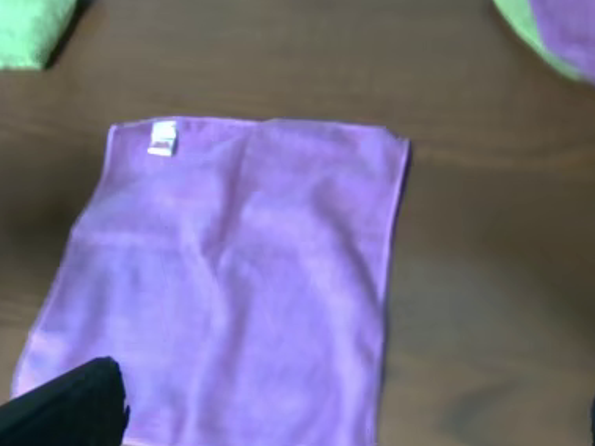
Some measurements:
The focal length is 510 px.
Input: Along the gripper's pointing direction, how far is the fingertip plane from the purple cloth near [220, 283]? Roughly is fine.
Output: 28cm.
Input: Does the end effector have to travel left to line up with the purple cloth near [220, 283]? Write 1 for yes and 0 for no.
Output: 1
